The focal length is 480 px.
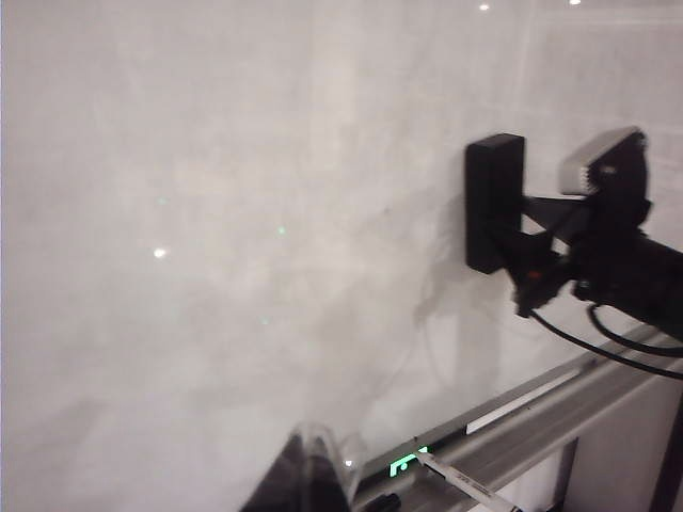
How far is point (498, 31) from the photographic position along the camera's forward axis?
405 millimetres

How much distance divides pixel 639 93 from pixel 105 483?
654 mm

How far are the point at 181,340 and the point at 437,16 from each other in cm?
30.1

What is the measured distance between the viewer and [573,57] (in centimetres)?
47.2

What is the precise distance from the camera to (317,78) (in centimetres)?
32.6

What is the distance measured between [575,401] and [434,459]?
256 millimetres

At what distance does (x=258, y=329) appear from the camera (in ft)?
1.212

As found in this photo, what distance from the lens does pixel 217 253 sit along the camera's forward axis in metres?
0.328

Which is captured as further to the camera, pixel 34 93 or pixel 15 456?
pixel 15 456

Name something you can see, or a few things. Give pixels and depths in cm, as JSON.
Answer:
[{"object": "black eraser", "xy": [493, 204], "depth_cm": 43.1}, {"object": "glossy whiteboard", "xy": [215, 213], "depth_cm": 31.8}, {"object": "pale metal ledge", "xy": [534, 421], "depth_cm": 62.1}, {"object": "marker", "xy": [464, 485], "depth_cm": 47.3}]

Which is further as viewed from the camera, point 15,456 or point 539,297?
point 539,297

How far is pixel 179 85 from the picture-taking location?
0.916ft

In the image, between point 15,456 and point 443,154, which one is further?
point 443,154

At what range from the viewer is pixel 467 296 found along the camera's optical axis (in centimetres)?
50.8

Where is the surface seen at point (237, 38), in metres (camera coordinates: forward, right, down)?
(0.288, -0.067, -0.130)

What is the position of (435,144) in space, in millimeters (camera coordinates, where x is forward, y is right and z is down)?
(408, 72, -95)

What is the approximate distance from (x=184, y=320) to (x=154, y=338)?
0.022 metres

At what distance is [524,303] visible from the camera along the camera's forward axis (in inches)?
15.23
